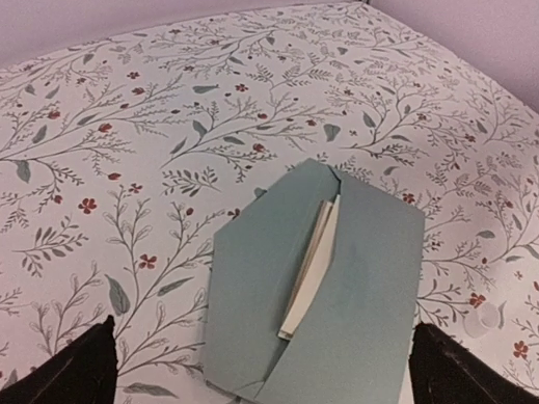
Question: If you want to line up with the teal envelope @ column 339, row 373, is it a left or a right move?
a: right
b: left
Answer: a: right

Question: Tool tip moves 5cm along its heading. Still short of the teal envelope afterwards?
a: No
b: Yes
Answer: b: Yes

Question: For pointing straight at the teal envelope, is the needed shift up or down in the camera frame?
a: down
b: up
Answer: a: down

